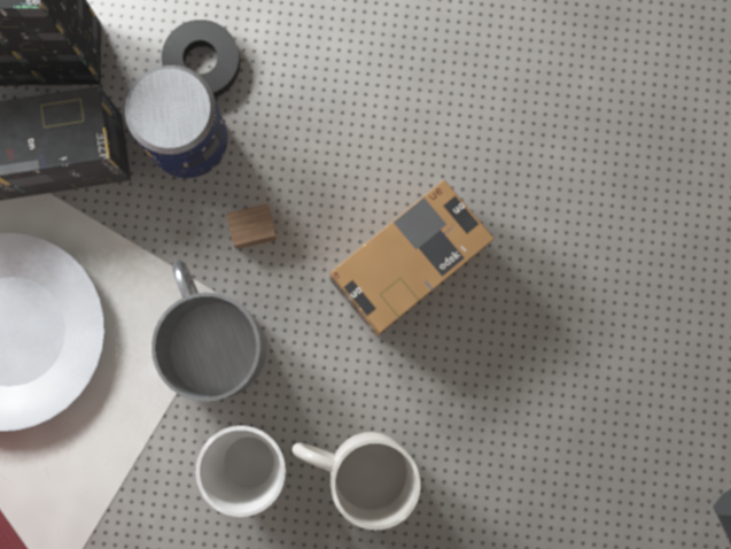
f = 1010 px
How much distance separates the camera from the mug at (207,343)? About 35.4 in
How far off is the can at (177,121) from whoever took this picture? About 32.0 in
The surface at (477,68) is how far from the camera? About 37.0 in
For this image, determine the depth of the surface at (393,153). About 36.6 in
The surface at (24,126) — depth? About 32.5 in
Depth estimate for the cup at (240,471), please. About 35.1 in
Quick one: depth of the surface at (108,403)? About 35.3 in
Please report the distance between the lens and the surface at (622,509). About 35.6 in
